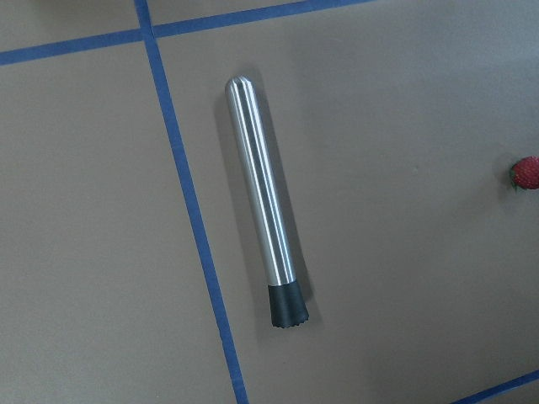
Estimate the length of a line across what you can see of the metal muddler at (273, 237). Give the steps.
Real size ≈ 20.5 cm
Edge pixels: (241, 77), (291, 325)
Apparent size = √((291 − 241)² + (325 − 77)²) = 253 px
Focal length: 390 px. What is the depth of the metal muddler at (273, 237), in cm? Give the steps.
Depth = focal length × real size / apparent size = 390 × 20.5 / 253 = 31.6 cm
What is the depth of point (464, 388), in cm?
38.4
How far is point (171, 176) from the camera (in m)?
0.323
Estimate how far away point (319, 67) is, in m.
0.341
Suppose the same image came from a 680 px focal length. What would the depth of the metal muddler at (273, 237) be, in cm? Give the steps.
Depth = focal length × real size / apparent size = 680 × 20.5 / 253 = 55.1 cm
